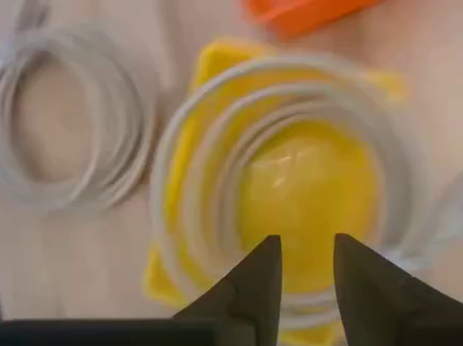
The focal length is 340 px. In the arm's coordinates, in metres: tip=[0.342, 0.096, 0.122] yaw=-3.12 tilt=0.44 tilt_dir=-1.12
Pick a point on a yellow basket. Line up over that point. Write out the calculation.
Yellow basket: pixel (307, 193)
Going straight down, the gripper lands at: (328, 225)
Error right in the picture ≈ -0.015 m
Error up in the picture ≈ 0.020 m
Picture right, in the arm's axes = (cos(yaw), sin(yaw)) = (cos(-3.12), sin(-3.12)) = (-1.000, -0.022)
Picture up, in the arm's axes = (-sin(yaw), cos(yaw)) = (0.022, -1.000)
Move = error right * picture right + error up * picture up = -0.015 * (-1.000, -0.022) + 0.020 * (0.022, -1.000) = (0.015, -0.020) m
New position = tip + move = (0.342, 0.096) + (0.015, -0.020) = (0.357, 0.076) m
Distance to move = sqrt(0.015^2 + (-0.020)^2) = 0.025 m
Lined up to begin with (within 0.02 m)? 0.025 >= 0.02, so no
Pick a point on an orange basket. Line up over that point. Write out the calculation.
Orange basket: pixel (291, 16)
Going straight down, the gripper lands at: (328, 225)
Error right in the picture ≈ -0.023 m
Error up in the picture ≈ 0.136 m
Picture right, in the arm's axes = (cos(yaw), sin(yaw)) = (cos(-3.12), sin(-3.12)) = (-1.000, -0.022)
Picture up, in the arm's axes = (-sin(yaw), cos(yaw)) = (0.022, -1.000)
Move = error right * picture right + error up * picture up = -0.023 * (-1.000, -0.022) + 0.136 * (0.022, -1.000) = (0.026, -0.135) m
New position = tip + move = (0.342, 0.096) + (0.026, -0.135) = (0.368, -0.039) m
Distance to move = sqrt(0.026^2 + (-0.135)^2) = 0.137 m
Lined up to begin with (within 0.02 m)? 0.137 >= 0.02, so no
